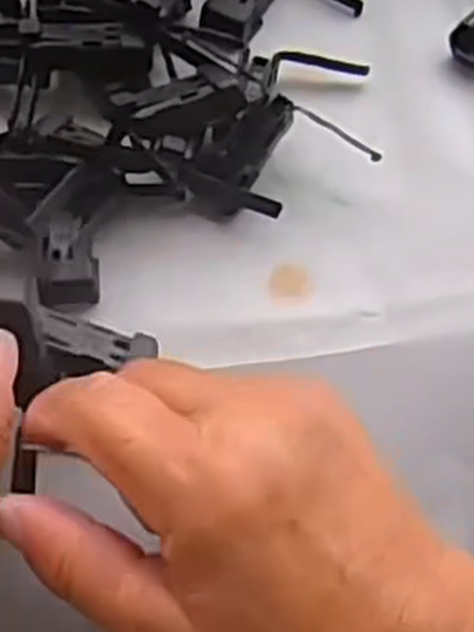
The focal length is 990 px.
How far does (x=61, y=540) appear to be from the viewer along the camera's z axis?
0.260 meters

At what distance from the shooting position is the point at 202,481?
0.237m

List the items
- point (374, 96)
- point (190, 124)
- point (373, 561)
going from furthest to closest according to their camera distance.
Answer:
point (374, 96), point (190, 124), point (373, 561)

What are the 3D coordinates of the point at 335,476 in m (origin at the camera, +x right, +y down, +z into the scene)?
(0.025, 0.040, 0.253)

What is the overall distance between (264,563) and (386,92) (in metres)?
0.220

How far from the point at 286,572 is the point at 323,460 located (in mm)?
29

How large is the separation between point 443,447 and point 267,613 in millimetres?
104

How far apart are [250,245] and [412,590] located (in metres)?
0.152

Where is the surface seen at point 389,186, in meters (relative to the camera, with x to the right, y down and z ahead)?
(0.058, -0.049, 0.371)

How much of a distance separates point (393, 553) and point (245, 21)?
8.90 inches

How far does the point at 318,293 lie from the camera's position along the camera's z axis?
357mm

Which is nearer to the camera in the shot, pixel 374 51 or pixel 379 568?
pixel 379 568

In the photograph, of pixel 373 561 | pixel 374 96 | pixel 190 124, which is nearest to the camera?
pixel 373 561

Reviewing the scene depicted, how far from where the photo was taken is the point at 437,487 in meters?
0.318

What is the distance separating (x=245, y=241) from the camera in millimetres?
367

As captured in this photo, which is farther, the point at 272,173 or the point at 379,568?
the point at 272,173

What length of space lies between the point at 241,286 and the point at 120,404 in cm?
11.5

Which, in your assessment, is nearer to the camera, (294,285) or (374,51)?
(294,285)

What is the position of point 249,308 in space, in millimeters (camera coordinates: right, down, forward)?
(5, -3, 356)

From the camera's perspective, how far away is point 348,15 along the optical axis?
0.409 meters

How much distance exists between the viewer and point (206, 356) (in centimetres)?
34.6

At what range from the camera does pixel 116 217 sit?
36.9 cm

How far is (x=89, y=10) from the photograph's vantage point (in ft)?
1.225
